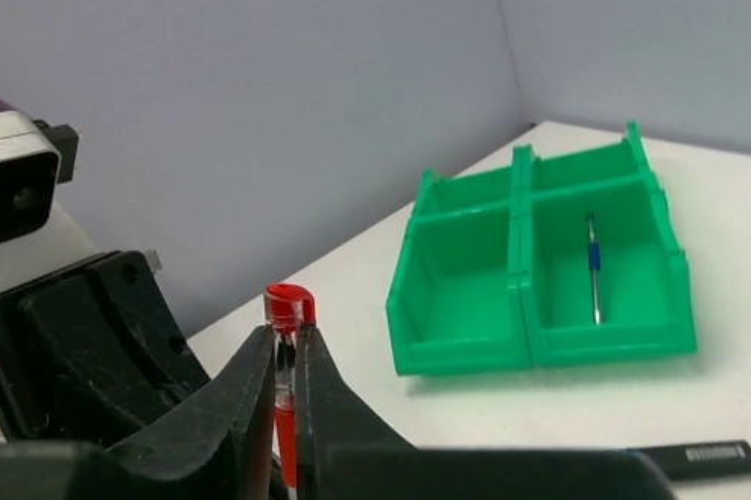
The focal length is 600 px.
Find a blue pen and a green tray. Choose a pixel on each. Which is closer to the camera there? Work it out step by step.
Blue pen: at (592, 233), depth ≈ 56.8 cm
Green tray: at (490, 286), depth ≈ 62.6 cm
Depths: 56.8 < 62.6
Closer to the camera: blue pen
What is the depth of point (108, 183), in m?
0.737
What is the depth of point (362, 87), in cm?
83.2
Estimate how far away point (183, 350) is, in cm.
22.8
